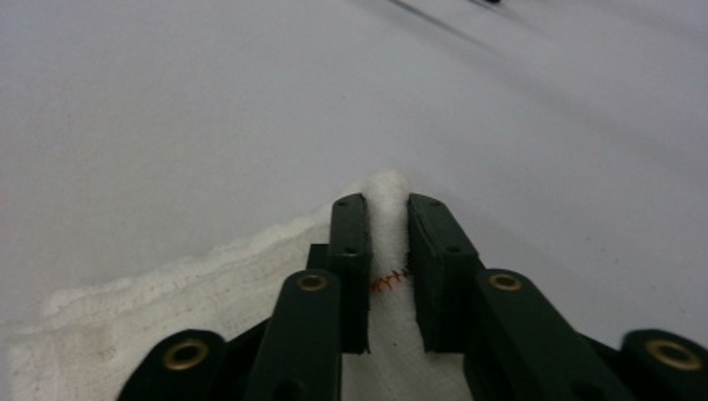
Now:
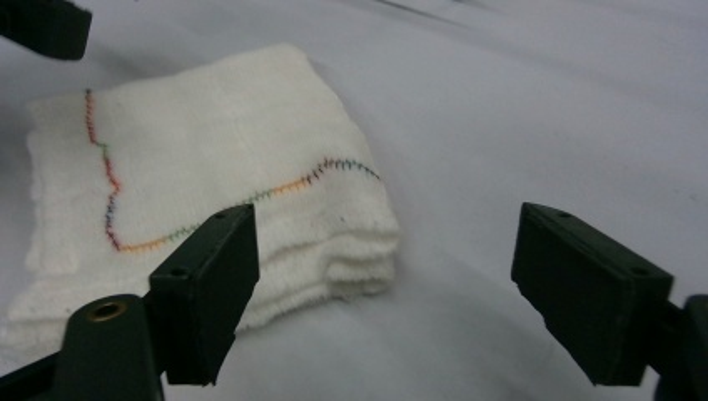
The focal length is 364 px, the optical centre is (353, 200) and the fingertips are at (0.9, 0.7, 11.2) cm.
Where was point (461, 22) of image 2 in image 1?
[483, 41]
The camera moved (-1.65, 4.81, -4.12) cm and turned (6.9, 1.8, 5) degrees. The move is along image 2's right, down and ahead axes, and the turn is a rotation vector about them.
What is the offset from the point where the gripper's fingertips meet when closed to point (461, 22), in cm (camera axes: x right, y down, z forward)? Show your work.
In image 1: (483, 41)
Lens distortion: small
Corrected for the turn = (483, 41) rotated by (-6.9, -1.8, -5) degrees = (453, 83)
Shift in y = 83 - 22 = 61 px
Pixels from centre = 83 - 200 = -117 px
Depth = (focal length · move down - pixels from centre · move ahead) / shift = (364 · 4.81 - (-117) · (-4.12)) / 61 = (1750.84 - 482.04) / 61 = 1268.8 / 61 = 20.8 cm
Right of the camera = (x - centre x) · depth / focal length = (461 - 353) · 20.8 / 364 = 6.2 cm
Down from the camera = (y - centre y) · depth / focal length = (22 - 200) · 20.8 / 364 = -10.2 cm
Offset = (right, down, depth) - fingertips = (6.2, -10.2, 20.8) - (0.9, 0.7, 11.2) = (5.3, -10.9, 9.6) cm
If I closed now, would that point be between the fingertips? no
